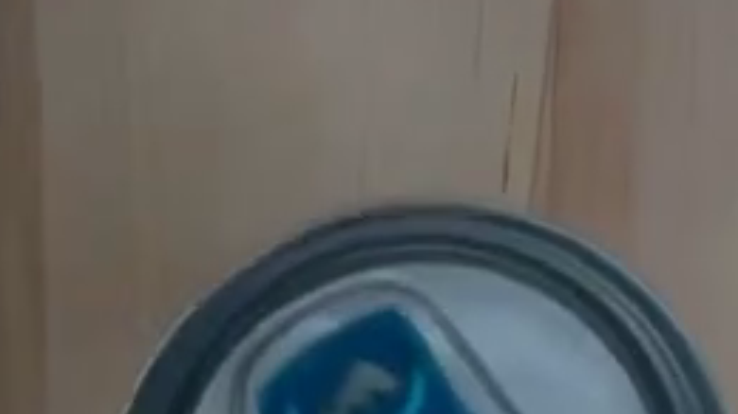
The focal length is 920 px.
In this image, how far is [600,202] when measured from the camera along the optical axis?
0.698ft

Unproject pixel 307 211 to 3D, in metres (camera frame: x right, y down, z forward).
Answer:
(-0.014, 0.001, 0.203)

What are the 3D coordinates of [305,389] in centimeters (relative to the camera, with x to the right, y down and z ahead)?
(-0.5, 1.6, 7.7)

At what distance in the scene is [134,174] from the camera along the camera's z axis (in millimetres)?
196

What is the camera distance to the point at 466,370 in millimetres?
78

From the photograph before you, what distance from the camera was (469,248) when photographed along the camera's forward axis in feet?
0.263

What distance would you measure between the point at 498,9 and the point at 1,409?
0.457ft

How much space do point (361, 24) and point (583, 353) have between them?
13.4 cm

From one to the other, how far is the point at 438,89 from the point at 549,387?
133 millimetres

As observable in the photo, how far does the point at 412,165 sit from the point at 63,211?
2.99 inches

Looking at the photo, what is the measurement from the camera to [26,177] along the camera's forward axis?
0.633 feet

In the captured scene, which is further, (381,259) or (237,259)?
(237,259)

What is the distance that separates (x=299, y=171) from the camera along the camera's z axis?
202 mm

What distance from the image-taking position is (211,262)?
20.0 cm

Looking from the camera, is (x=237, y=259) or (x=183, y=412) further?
(x=237, y=259)

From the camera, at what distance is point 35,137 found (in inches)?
7.58

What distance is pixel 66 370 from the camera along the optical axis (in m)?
0.197

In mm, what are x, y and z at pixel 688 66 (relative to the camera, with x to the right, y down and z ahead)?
(70, -30, 213)

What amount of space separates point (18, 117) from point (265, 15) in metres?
0.056
